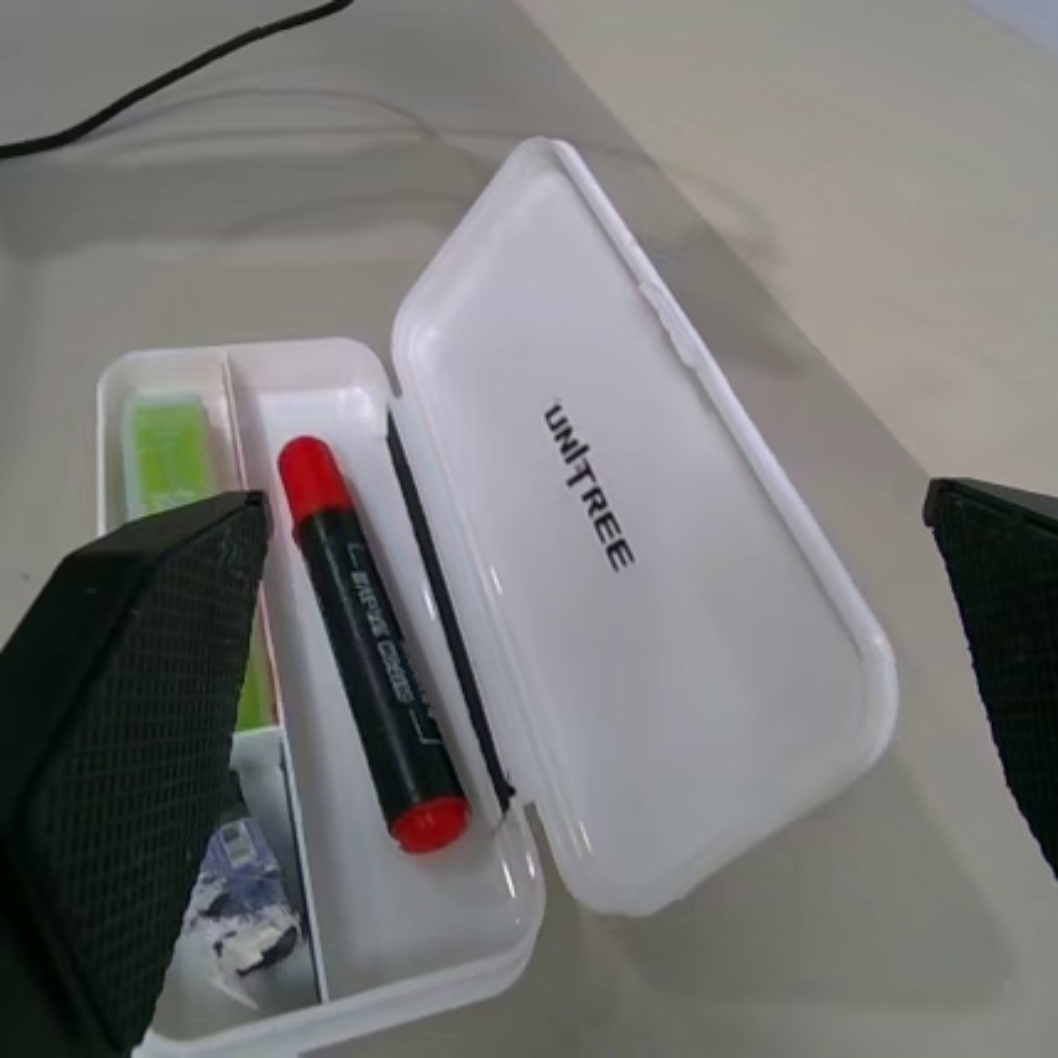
[INFO] breadth of the red marker: 1.7 centimetres.
